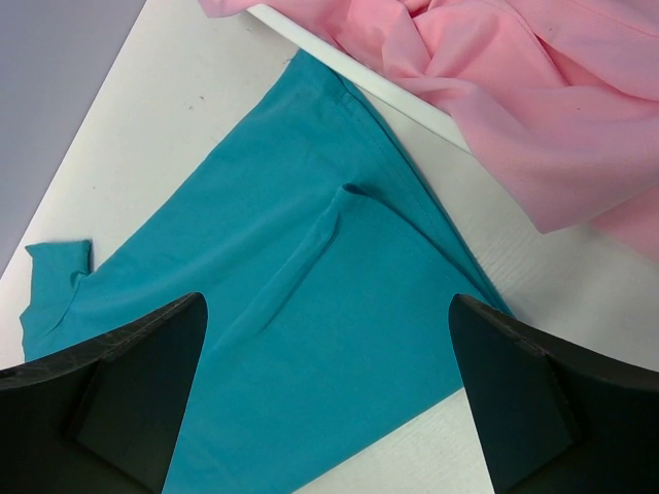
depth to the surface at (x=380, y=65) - 245 millimetres.
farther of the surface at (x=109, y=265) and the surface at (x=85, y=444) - The surface at (x=109, y=265).
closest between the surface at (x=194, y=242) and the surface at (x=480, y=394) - The surface at (x=480, y=394).
